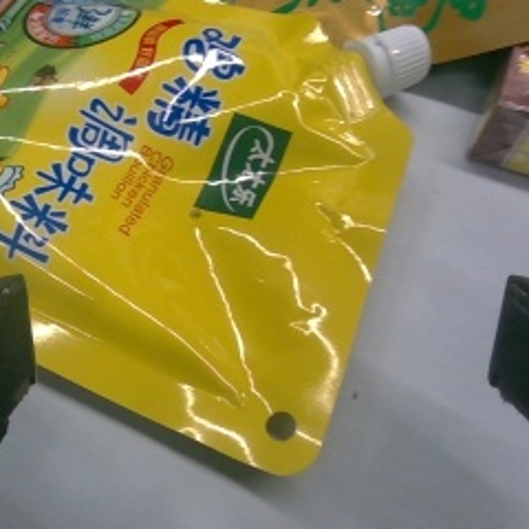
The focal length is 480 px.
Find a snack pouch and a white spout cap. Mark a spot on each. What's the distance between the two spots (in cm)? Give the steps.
Snack pouch: pixel (139, 155), depth ≈ 14.7 cm
White spout cap: pixel (393, 49), depth ≈ 15.6 cm
Gap across the image ≈ 8.9 cm
Depth gap = 15.6 - 14.7 = 0.9 cm
Distance = sqrt(gap across the image^2 + depth gap^2) = sqrt(8.9^2 + 0.9^2) = 8.9 cm
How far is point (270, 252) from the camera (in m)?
0.13
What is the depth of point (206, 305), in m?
0.12
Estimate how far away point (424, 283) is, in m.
0.14
